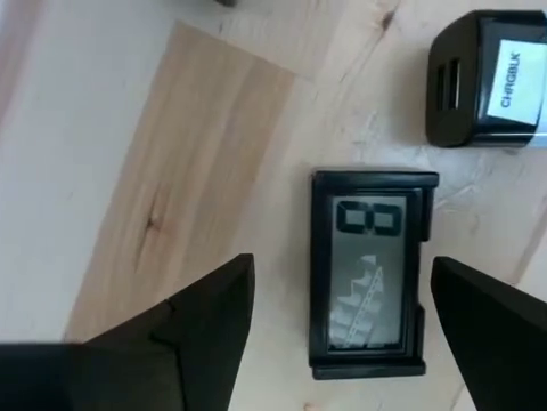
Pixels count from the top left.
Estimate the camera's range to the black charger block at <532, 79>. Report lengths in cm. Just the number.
7.7

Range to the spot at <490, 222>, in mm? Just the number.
115

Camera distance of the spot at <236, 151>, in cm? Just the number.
11.4

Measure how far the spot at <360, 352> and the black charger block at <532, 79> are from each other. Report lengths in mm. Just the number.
87

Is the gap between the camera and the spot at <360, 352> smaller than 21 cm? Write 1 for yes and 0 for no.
1

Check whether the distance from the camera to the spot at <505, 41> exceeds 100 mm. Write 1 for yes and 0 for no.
0

